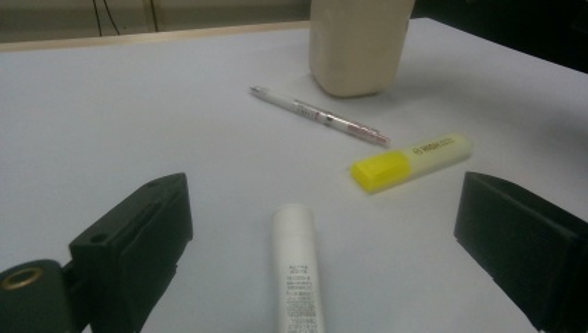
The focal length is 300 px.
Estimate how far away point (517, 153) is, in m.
0.278
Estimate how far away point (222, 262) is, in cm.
16.5
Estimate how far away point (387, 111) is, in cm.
31.3
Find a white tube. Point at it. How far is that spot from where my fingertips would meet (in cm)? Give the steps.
Where the fingertips would meet: pixel (319, 186), depth ≈ 11.4 cm
White tube: pixel (296, 267), depth ≈ 14.1 cm
Forward = object depth - fingertip depth = 14.1 - 11.4 = 2.7 cm
Right of the fingertips ≈ -0.9 cm
Down from the fingertips ≈ 3.9 cm
Straight-line distance = √(forward² + right² + down²) = √(2.7² + (-0.9)² + 3.9²) = 4.8 cm
